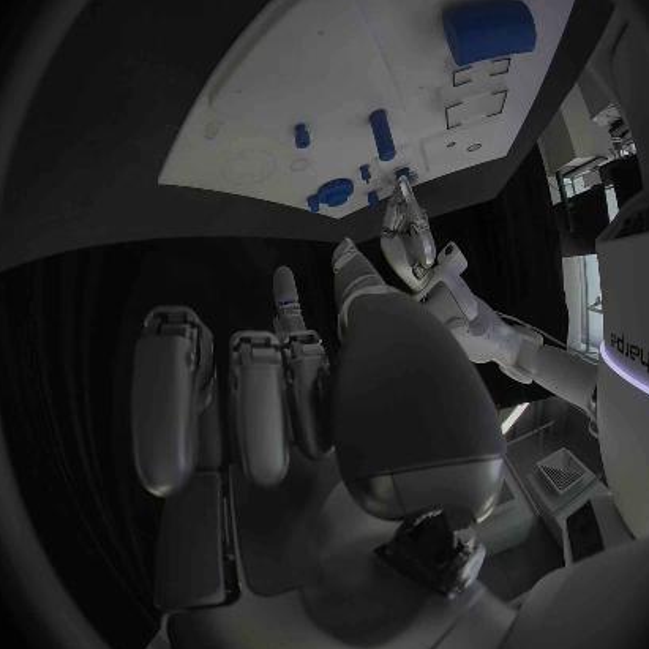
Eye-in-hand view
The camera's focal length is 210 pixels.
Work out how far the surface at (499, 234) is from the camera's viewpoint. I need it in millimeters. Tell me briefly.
Looks like 1072 millimeters.
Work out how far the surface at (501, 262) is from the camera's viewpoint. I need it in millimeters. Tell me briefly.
Looks like 1112 millimeters.
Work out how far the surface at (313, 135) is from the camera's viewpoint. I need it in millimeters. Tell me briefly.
Looks like 169 millimeters.
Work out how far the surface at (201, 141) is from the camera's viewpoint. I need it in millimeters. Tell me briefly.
Looks like 145 millimeters.
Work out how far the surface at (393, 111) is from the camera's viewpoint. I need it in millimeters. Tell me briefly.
Looks like 152 millimeters.
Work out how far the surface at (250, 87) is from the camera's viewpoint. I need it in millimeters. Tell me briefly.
Looks like 102 millimeters.
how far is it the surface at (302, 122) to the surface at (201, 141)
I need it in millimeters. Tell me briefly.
About 93 millimeters, straight-line.
